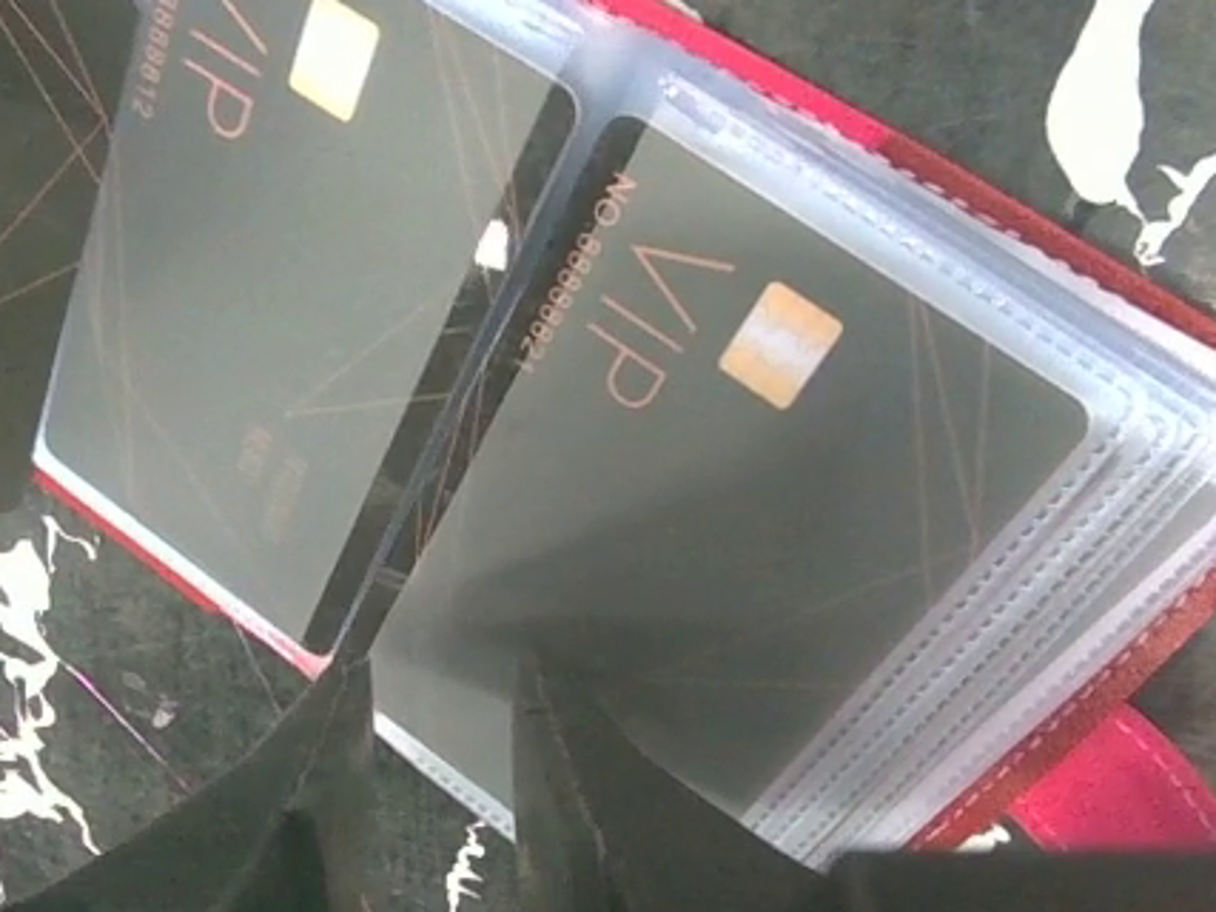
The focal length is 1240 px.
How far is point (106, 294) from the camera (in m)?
0.16
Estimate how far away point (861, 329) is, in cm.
11.6
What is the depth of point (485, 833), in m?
0.19
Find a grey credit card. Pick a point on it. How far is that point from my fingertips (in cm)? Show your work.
Where the fingertips would meet: pixel (392, 672), depth ≈ 14.9 cm
Grey credit card: pixel (770, 448), depth ≈ 12.5 cm
Forward = object depth - fingertip depth = 12.5 - 14.9 = -2.4 cm
Right of the fingertips ≈ 3.9 cm
Down from the fingertips ≈ -2.5 cm
Total distance = sqrt(forward^2 + right^2 + down^2) = sqrt((-2.4)^2 + 3.9^2 + (-2.5)^2) = 5.2 cm
